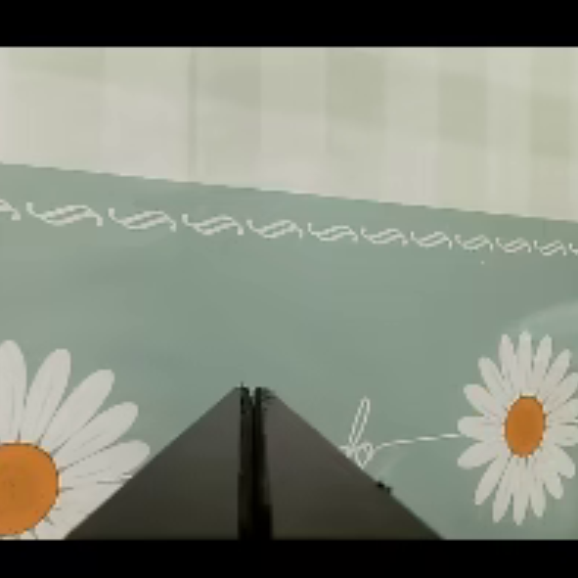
In this image, the depth of point (230, 203) is roughly 13.1 inches.
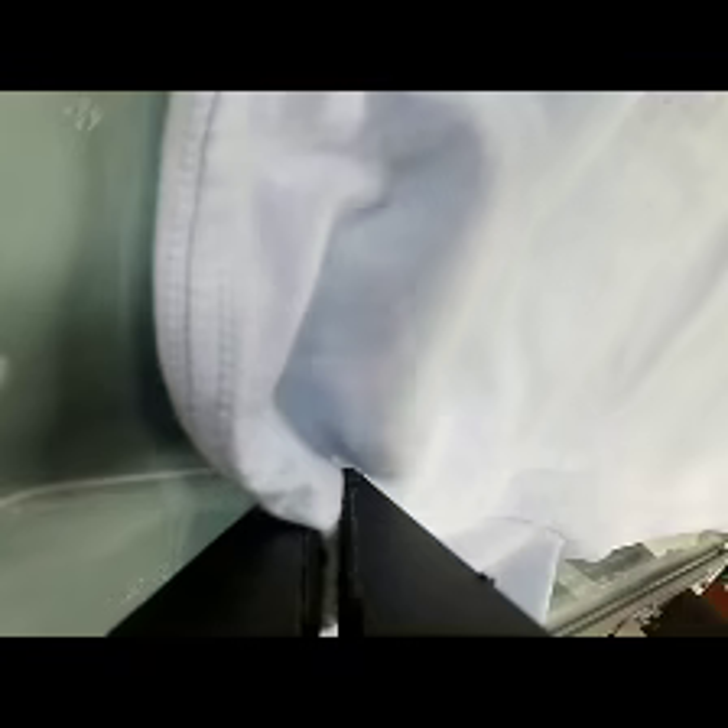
In this image, the depth of point (60, 225) is roughly 4.1 inches.
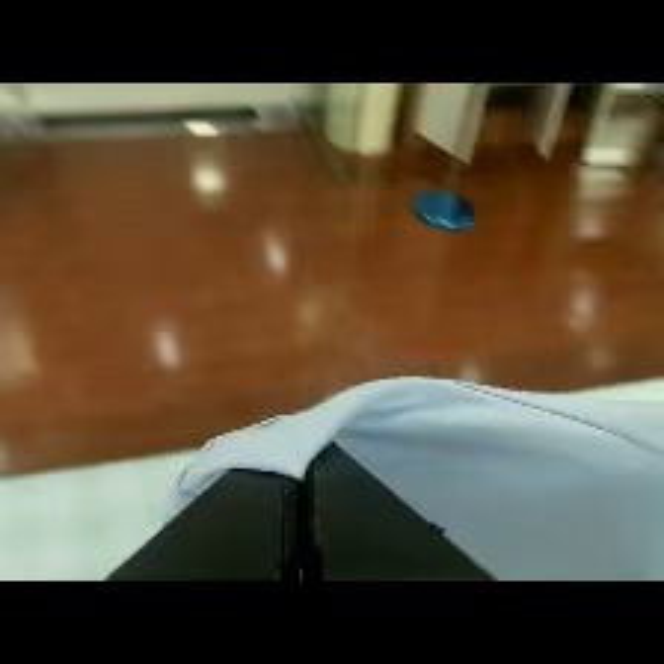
In this image, the depth of point (446, 366) is roughly 41.1 inches.
